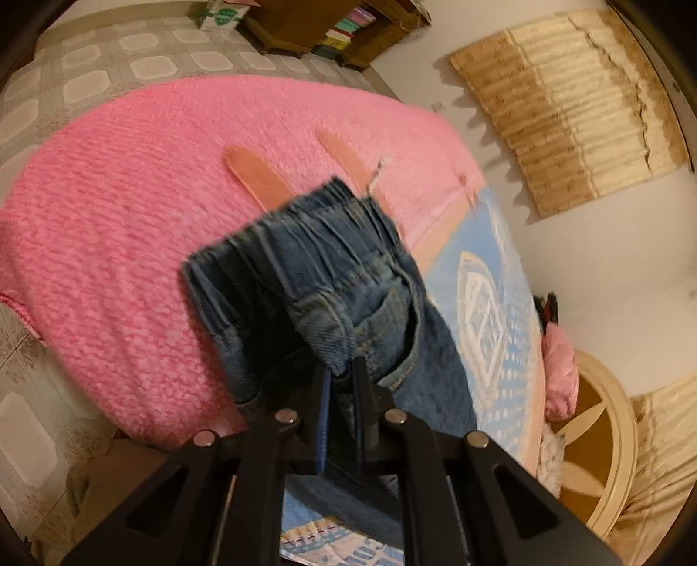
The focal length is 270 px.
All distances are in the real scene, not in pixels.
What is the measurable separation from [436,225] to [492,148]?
73.55 inches

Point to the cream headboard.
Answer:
(610, 435)

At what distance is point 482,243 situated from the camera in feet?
2.177

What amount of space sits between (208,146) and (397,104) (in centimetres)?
55.0

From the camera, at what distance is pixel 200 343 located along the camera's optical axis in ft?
0.531

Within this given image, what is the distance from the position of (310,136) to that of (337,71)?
6.120 feet

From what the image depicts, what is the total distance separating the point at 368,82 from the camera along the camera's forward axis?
1.723 metres

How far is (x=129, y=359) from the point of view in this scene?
5.28 inches

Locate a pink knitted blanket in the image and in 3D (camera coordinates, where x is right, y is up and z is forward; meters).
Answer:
(143, 225), at (-0.137, 0.050, 0.144)

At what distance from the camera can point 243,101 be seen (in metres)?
0.215

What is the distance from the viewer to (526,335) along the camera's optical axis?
1.008 metres

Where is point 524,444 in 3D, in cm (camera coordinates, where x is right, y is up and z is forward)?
(72.6, -58.0, 74.7)

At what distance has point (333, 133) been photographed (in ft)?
0.939

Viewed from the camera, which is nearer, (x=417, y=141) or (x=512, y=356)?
(x=417, y=141)

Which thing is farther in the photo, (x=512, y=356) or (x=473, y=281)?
(x=512, y=356)

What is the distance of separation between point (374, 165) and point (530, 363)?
3.963 feet

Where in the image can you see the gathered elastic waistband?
[304,218]

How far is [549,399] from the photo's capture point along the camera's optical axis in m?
1.081

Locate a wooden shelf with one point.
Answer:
(309, 21)

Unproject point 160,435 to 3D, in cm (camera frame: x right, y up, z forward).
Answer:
(-12.3, -9.4, 13.4)

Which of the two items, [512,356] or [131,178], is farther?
[512,356]
